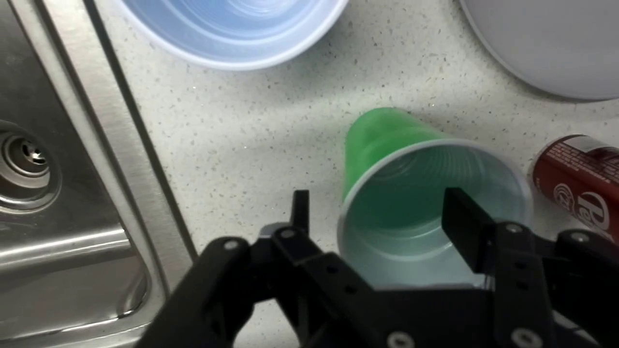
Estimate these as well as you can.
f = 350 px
* **the spot at pixel column 82, row 141 depth estimate:** 26.6 centimeters
* **Euclidean distance the spot at pixel column 69, row 196 to the spot at pixel column 411, row 271:** 33.4 centimeters
* **farther-by the spot at pixel column 41, row 88 vs the spot at pixel column 411, row 271:** 7.9 centimeters
* **the spot at pixel column 102, row 70 camera depth:** 24.1 centimeters
* **depth at the spot at pixel column 69, row 196:** 35.3 centimeters
